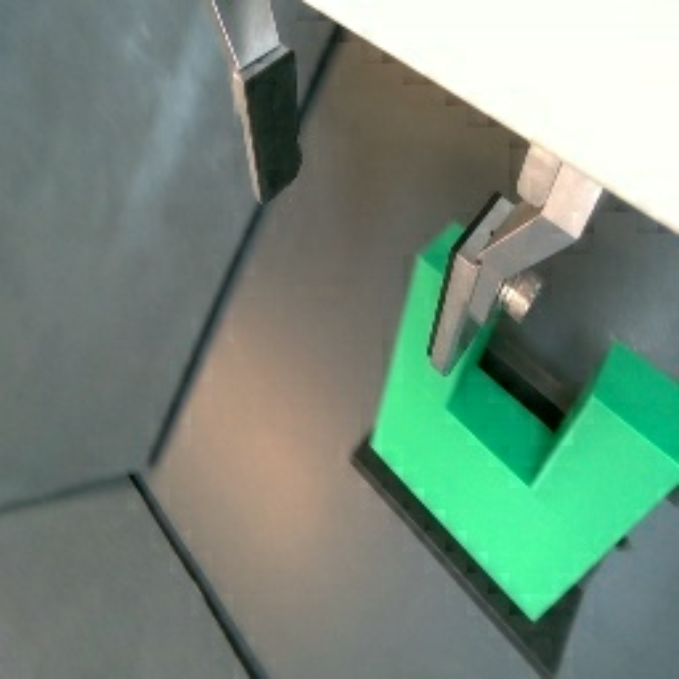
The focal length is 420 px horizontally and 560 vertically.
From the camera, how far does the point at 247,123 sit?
0.452 ft

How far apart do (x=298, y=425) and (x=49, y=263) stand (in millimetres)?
195

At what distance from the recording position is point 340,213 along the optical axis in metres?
0.285

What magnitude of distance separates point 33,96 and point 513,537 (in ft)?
1.105

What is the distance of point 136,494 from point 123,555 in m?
0.038

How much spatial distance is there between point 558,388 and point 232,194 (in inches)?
9.08

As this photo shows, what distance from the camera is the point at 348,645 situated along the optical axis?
26.3cm

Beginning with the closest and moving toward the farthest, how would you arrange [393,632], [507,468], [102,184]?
[507,468], [393,632], [102,184]

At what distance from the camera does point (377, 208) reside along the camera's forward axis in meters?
0.273

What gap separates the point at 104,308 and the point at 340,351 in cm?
17.6

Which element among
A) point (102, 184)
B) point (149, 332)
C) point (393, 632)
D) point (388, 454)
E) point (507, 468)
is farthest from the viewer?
point (149, 332)

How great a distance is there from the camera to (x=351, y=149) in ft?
0.933

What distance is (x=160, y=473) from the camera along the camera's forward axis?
1.125 feet

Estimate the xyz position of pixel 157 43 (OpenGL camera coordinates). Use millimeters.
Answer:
(-114, 145, -269)

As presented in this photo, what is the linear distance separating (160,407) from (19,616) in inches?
5.59

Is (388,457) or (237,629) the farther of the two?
(237,629)

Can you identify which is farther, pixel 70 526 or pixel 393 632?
pixel 70 526

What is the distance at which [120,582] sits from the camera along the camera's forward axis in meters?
0.308

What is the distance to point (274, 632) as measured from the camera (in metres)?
0.286

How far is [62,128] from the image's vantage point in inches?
10.61

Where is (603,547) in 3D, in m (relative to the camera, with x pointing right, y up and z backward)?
(0.101, -0.058, -0.152)

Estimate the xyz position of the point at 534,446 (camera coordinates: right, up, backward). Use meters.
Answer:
(0.088, -0.035, -0.179)

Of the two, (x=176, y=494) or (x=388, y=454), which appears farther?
(x=176, y=494)
